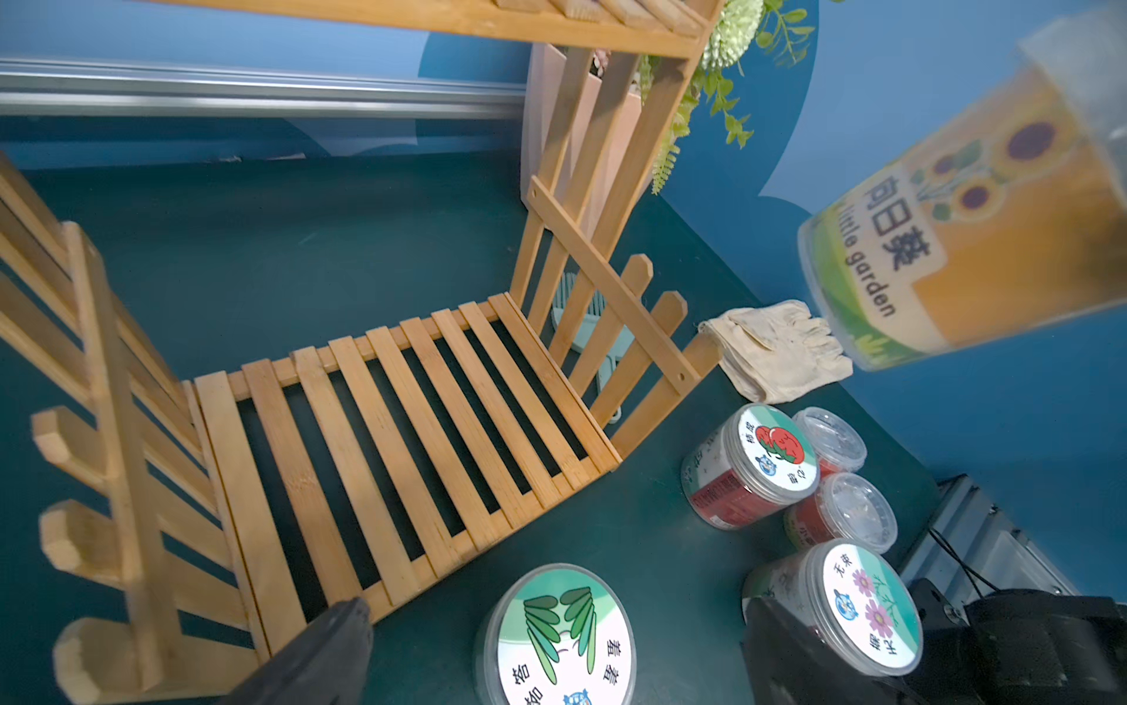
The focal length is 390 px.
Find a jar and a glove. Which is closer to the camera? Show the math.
Jar: pixel (749, 471), depth ≈ 31.4 cm
Glove: pixel (784, 356), depth ≈ 52.3 cm
Depths: 31.4 < 52.3
Closer: jar
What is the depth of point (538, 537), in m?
0.318
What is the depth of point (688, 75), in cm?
20.2
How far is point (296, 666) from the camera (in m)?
0.067
